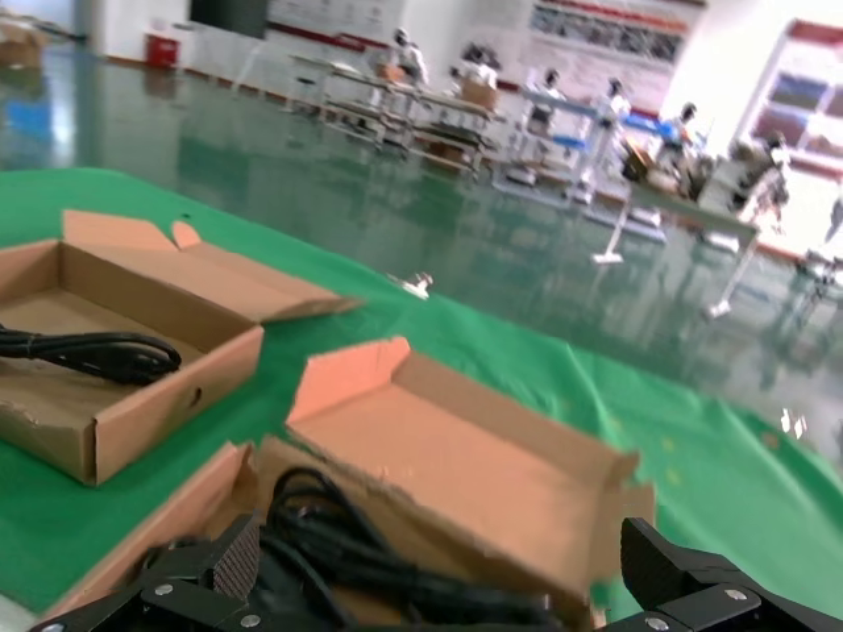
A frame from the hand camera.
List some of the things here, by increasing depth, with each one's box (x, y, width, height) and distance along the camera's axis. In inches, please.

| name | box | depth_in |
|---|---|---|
| black cable | [267, 467, 294, 161] | 12.8 |
| open cardboard box | [43, 437, 548, 194] | 13.6 |
| open cardboard box | [287, 338, 368, 264] | 16.2 |
| black cable | [0, 325, 182, 61] | 16.4 |
| open cardboard box | [0, 211, 353, 272] | 19.8 |
| wall poster | [740, 22, 103, 152] | 145.7 |
| humanoid robot | [566, 79, 65, 126] | 165.6 |
| wall poster | [465, 0, 240, 113] | 167.2 |
| open cardboard box | [460, 80, 39, 32] | 178.2 |
| humanoid robot | [506, 68, 58, 118] | 181.0 |
| humanoid robot | [450, 43, 48, 47] | 187.0 |
| humanoid robot | [369, 29, 59, 79] | 190.2 |
| red bin | [146, 34, 33, 34] | 215.6 |

